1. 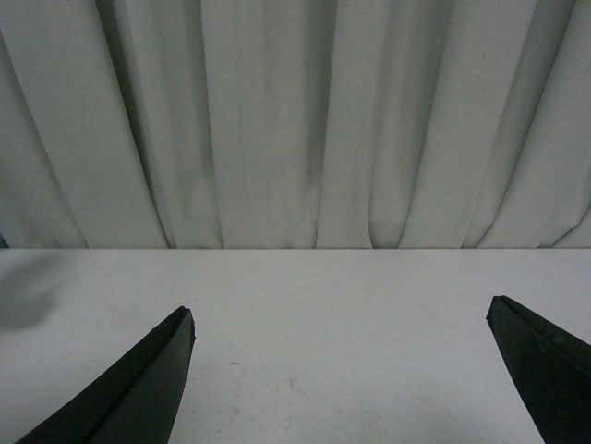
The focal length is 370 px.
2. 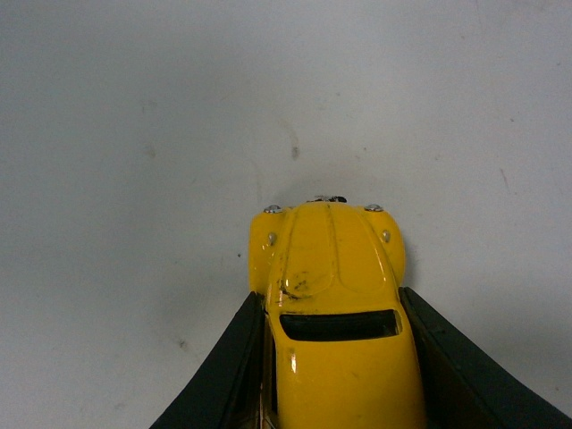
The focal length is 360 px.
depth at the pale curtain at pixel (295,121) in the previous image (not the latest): 0.441 meters
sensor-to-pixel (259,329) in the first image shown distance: 0.440 meters
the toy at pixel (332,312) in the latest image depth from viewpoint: 0.084 meters
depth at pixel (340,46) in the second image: 0.150 meters
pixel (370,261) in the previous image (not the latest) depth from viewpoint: 0.552 meters
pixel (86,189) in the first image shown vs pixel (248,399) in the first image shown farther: Pixel (86,189) in the first image shown
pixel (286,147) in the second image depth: 0.135 meters
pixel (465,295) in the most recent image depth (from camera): 0.123 meters
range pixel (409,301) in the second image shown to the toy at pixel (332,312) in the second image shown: 0.020 meters
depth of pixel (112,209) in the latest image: 0.123 meters
